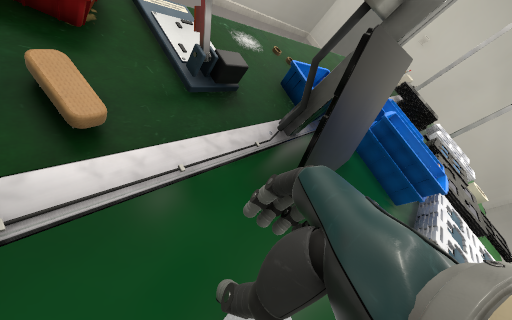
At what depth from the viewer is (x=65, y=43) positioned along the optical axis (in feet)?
0.92

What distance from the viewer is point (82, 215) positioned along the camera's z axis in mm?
207

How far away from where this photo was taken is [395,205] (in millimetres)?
635

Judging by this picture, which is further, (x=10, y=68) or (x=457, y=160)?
(x=457, y=160)

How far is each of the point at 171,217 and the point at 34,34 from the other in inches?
11.11

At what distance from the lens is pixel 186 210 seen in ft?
0.86

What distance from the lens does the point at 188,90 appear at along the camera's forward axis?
0.36 meters

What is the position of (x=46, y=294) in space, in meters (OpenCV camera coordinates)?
(-0.162, 0.104, 0.164)

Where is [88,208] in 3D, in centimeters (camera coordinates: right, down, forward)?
(-16.2, 4.7, 20.5)

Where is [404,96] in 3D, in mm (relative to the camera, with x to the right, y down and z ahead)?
(1104, -472, 1575)

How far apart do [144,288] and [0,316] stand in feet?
0.30

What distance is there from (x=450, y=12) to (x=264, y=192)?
4244 mm

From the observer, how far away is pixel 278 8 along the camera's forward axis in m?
3.08

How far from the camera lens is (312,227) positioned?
0.326ft

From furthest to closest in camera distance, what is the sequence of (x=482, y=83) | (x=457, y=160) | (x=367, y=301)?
(x=482, y=83) → (x=457, y=160) → (x=367, y=301)

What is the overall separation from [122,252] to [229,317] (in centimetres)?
13.1

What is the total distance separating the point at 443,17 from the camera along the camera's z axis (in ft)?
9.54

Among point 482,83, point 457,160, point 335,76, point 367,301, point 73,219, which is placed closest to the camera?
point 367,301

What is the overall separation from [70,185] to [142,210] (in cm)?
6.9

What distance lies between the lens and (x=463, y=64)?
114.19 inches

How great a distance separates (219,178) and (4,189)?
0.682 feet

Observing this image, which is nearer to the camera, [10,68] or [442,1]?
[10,68]
